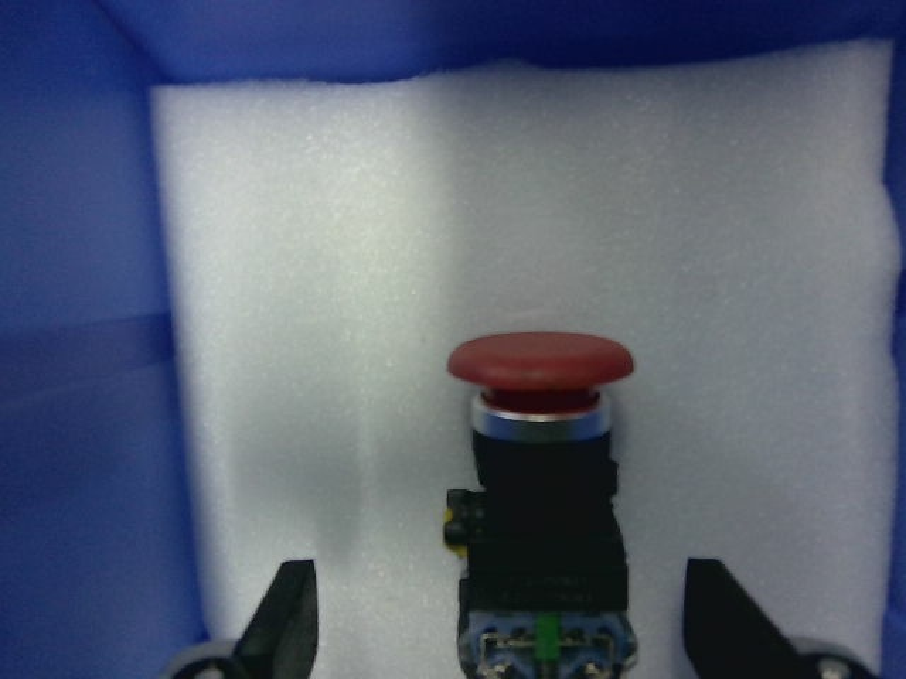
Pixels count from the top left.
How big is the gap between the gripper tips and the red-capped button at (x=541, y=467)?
4.4cm
